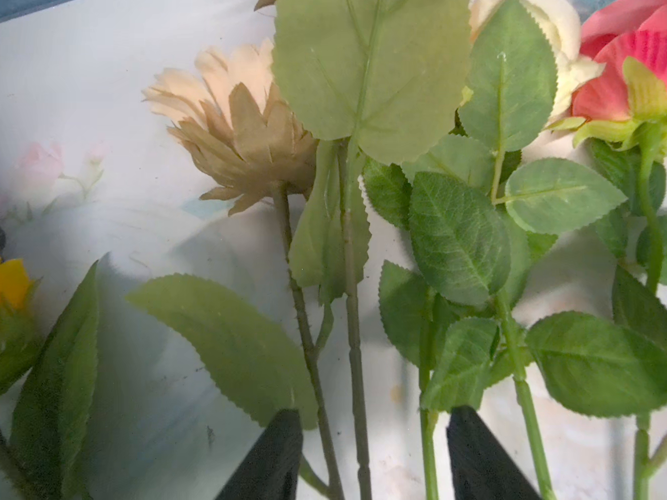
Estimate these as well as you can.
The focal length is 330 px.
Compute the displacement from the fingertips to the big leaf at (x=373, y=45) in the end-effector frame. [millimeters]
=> left: 1, then up: 87, then forward: 65
